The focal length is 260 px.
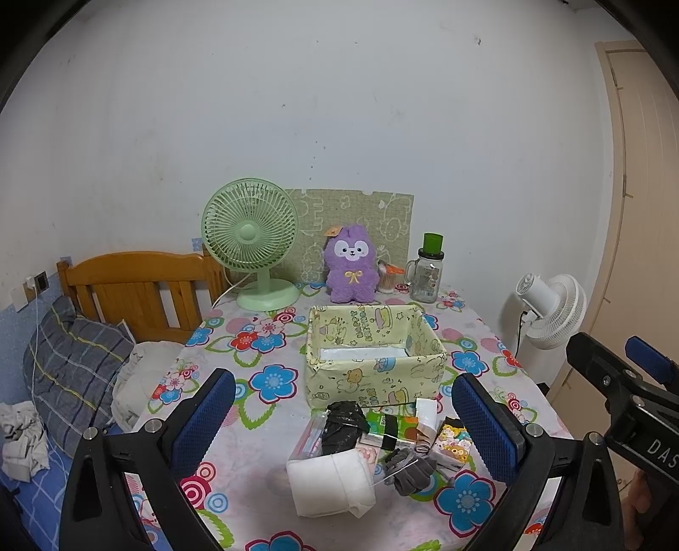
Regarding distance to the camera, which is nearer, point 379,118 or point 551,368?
point 379,118

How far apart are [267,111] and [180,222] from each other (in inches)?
16.93

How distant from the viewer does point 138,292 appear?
0.744 m

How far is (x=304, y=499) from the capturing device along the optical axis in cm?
21.1

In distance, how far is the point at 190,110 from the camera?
539 mm

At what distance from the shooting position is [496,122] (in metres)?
0.600

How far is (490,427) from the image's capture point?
72mm

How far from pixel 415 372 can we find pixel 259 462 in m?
0.243

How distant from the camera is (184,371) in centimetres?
40.2

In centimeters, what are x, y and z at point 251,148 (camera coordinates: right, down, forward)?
(-25.7, -41.8, 62.2)

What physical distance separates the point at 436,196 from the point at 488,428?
766 millimetres

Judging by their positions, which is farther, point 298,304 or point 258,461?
point 298,304

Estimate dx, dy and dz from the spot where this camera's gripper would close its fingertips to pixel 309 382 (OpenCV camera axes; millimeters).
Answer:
(-44, 81, 203)

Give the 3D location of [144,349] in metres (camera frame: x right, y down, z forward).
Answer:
(-0.580, 0.157, 0.595)

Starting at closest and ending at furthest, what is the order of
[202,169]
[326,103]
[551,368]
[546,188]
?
[326,103], [202,169], [546,188], [551,368]

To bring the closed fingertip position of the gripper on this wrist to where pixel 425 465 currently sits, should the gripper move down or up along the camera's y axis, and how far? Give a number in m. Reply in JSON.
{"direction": "down", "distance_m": 0.162}

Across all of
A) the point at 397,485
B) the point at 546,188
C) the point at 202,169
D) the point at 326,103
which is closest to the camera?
the point at 397,485

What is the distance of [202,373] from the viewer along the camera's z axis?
410mm

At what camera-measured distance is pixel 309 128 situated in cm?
61.3

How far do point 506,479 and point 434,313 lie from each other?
0.620m

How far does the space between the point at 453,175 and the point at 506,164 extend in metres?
0.222

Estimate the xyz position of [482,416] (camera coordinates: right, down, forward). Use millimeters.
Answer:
(51, 44, 78)

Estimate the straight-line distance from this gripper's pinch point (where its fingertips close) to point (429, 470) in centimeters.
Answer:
22.6

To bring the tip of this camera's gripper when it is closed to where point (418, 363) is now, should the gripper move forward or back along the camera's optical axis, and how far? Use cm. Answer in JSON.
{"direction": "forward", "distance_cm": 20.3}

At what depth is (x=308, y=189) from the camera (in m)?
0.691

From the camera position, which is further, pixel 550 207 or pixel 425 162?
pixel 550 207

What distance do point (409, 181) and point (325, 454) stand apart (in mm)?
706
